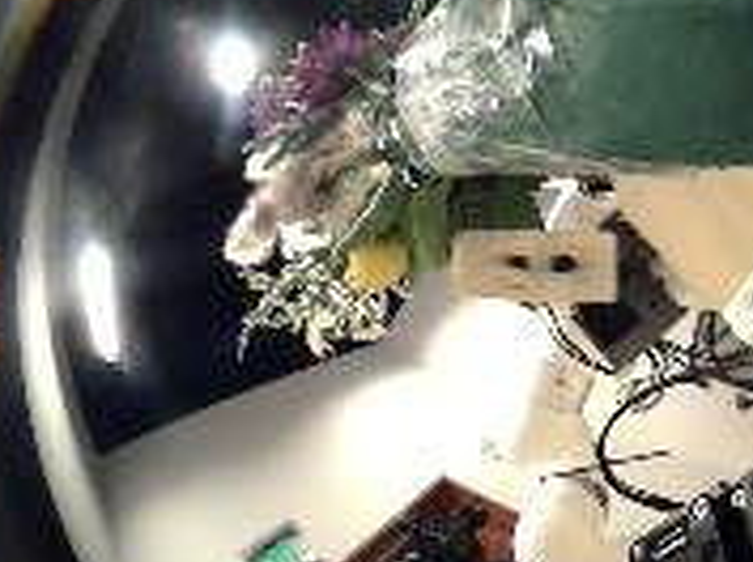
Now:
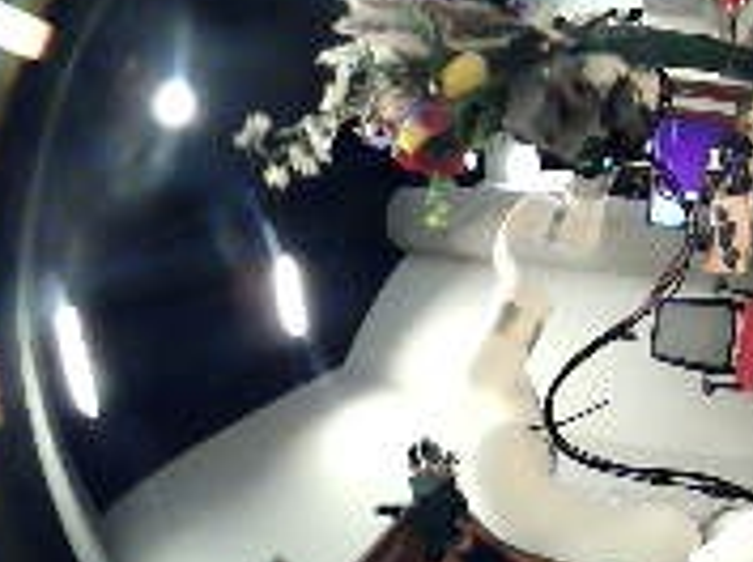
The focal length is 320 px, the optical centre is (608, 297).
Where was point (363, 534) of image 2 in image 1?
[380, 511]
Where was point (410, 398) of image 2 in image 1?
[444, 378]
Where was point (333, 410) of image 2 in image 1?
[361, 384]
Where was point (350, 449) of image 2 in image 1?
[377, 424]
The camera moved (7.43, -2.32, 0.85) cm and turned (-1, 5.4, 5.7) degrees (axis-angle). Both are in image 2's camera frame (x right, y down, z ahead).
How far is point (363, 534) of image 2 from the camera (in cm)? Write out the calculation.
Match in image 1: (380, 511)
Lens distortion: too large to triangulate
Estimated depth: about 100.9 cm
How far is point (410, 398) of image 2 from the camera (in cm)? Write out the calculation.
Match in image 1: (444, 378)
Lens distortion: too large to triangulate
Estimated depth: about 177.1 cm
